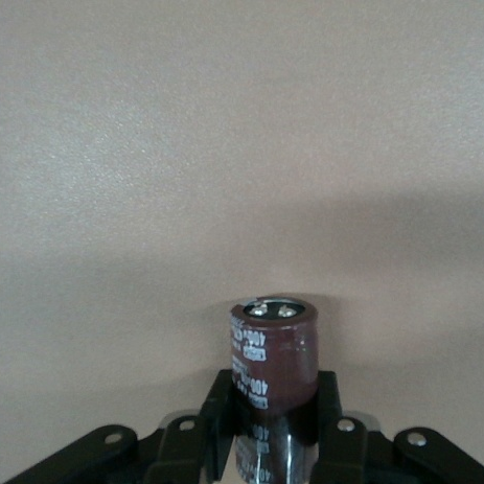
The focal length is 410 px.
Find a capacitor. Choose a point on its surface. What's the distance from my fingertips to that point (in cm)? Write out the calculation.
Where the fingertips would meet: pixel (275, 408), depth ≈ 16.4 cm
Capacitor: pixel (273, 329), depth ≈ 12.9 cm
Ahead = object depth - fingertip depth = 12.9 - 16.4 = -3.5 cm
Right of the fingertips ≈ 0.1 cm
Down from the fingertips ≈ -3.9 cm
Total distance = √(ahead² + right² + down²) = √((-3.5)² + 0.1² + (-3.9)²) = 5.2 cm
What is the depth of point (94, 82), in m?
0.150
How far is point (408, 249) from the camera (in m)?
0.159
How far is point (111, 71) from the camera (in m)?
0.149
